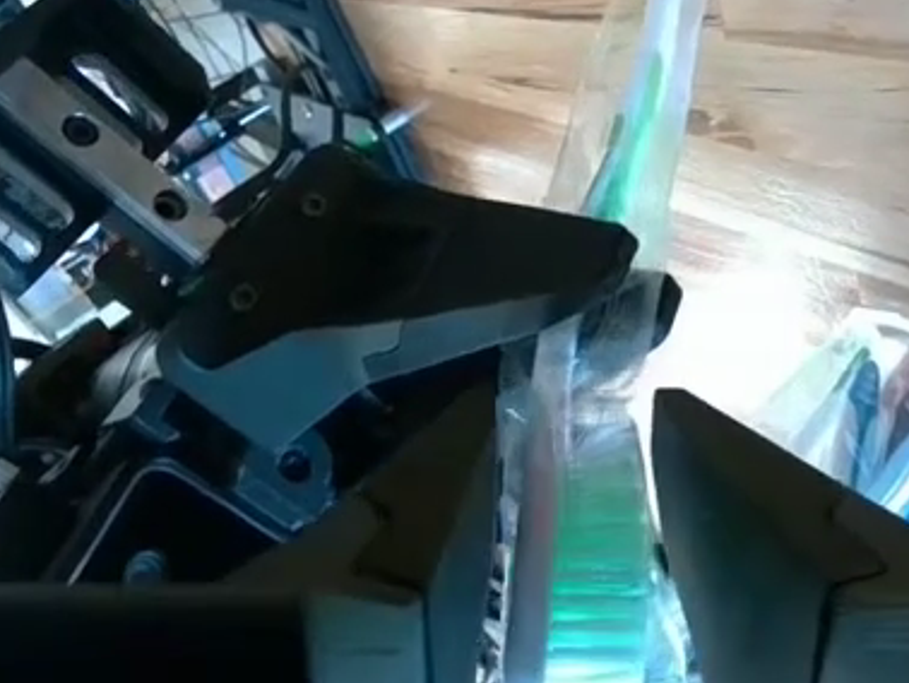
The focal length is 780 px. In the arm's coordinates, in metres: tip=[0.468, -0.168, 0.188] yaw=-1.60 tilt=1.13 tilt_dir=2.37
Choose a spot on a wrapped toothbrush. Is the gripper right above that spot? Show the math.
Wrapped toothbrush: pixel (573, 513)
Going straight down, the gripper lands at: (591, 426)
Error right in the picture ≈ 0.007 m (measured in the arm's xy plane; from this camera angle, the point appears left of the landing spot)
Error up in the picture ≈ -0.004 m
Picture right, in the arm's axes = (cos(yaw), sin(yaw)) = (cos(-1.60), sin(-1.60)) = (-0.029, -1.000)
Picture up, in the arm's axes = (-sin(yaw), cos(yaw)) = (1.000, -0.029)
Move = error right × picture right + error up × picture up = 0.007 × (-0.029, -1.000) + (-0.004) × (1.000, -0.029) = (-0.004, -0.007) m
New position = tip + move = (0.468, -0.168) + (-0.004, -0.007) = (0.464, -0.175) m
Length of the move = √((-0.004)² + (-0.007)²) = 0.008 m
Lined up (within 0.02 m)? 0.008 < 0.02, so yes
